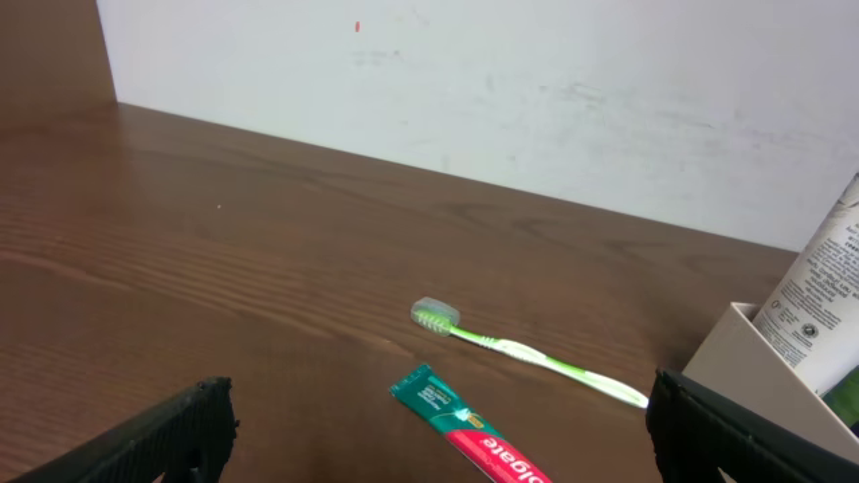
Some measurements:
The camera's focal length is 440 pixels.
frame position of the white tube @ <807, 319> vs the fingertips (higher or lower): higher
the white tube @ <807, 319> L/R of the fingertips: right
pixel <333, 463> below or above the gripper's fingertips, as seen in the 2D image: below
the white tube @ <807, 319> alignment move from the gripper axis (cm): right: 21.2, down: 7.4
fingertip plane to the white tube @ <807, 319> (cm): 12.9
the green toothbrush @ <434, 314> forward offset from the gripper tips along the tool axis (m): 0.222
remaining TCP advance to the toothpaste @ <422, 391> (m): 0.147
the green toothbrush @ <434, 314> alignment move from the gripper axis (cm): right: 0.2, down: 13.7
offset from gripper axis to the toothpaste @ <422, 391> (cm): left: 0.6, down: 14.5
